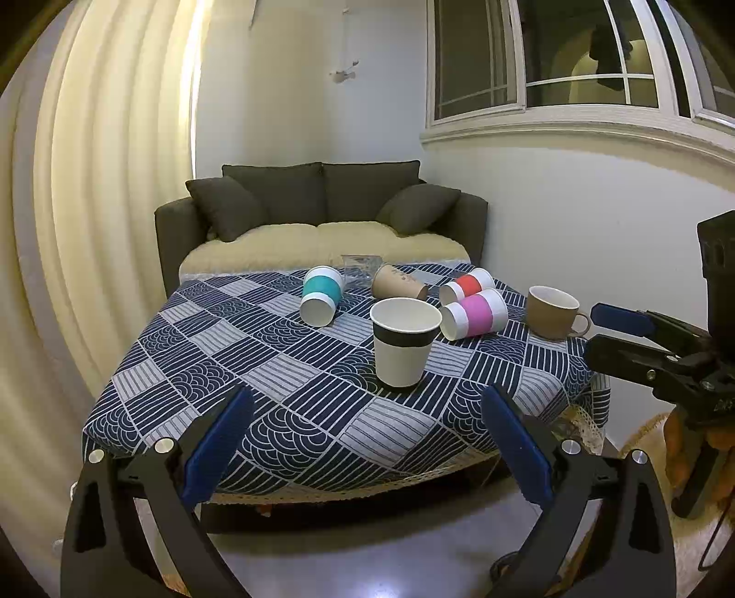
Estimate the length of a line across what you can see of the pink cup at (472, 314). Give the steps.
Actual size ≈ 5.8 cm
Opposite edges: (469, 296), (477, 335)
Apparent size = √((477 − 469)² + (335 − 296)²) = 40 px
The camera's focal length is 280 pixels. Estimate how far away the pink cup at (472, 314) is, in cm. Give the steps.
Distance = focal length × actual size / apparent size = 280 × 5.8 / 40 = 40.6 cm
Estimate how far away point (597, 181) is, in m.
0.55
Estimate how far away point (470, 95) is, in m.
1.00
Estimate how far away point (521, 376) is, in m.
0.33
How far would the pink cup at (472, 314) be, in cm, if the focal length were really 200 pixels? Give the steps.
Distance = focal length × actual size / apparent size = 200 × 5.8 / 40 = 29.0 cm
